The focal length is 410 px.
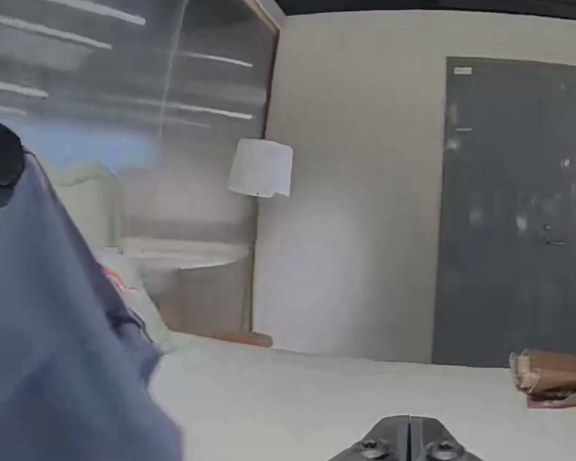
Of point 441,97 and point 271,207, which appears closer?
point 441,97

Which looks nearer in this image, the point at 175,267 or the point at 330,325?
the point at 175,267

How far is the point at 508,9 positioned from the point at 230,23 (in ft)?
6.776

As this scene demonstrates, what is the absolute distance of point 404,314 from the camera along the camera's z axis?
281.3 cm

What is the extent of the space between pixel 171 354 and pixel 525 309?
7.689ft

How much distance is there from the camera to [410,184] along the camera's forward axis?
2.841m

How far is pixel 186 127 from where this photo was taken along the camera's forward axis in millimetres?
2385

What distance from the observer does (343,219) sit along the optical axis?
118.42 inches

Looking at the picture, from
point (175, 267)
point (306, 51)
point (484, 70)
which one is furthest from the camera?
point (306, 51)

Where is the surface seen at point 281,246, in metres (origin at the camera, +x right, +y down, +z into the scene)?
(-0.052, 0.120, 3.175)

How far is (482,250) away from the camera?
2.637 meters

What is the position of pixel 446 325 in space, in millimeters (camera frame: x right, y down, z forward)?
(1094, 681, 2708)

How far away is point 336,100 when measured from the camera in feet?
10.162

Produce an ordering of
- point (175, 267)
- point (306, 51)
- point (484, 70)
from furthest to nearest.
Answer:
point (306, 51) > point (484, 70) > point (175, 267)

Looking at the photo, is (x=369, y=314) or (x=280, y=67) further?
(x=280, y=67)

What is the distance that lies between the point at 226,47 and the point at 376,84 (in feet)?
3.778

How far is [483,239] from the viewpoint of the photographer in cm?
263.7

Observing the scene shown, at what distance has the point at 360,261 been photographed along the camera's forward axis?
2.945 meters

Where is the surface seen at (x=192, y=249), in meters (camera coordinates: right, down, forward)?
(-0.581, 0.109, 2.507)

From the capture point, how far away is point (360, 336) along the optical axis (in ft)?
9.580

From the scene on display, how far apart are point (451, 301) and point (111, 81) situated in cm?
247.2

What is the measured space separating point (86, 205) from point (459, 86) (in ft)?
8.313

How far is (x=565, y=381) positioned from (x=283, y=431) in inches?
27.15
